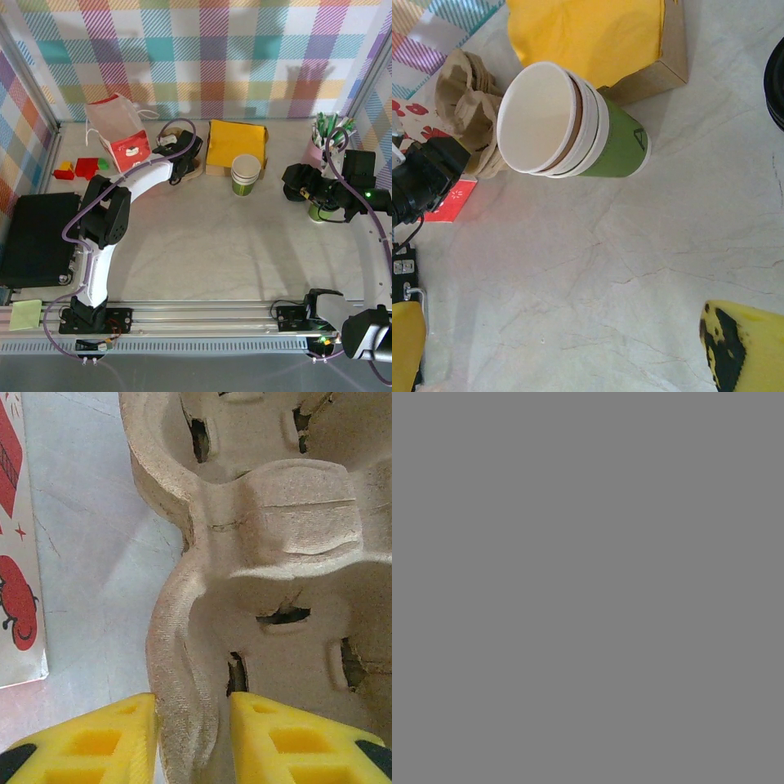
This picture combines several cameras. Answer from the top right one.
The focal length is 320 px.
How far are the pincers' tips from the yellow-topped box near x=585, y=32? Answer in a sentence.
That's about 13.8 inches.

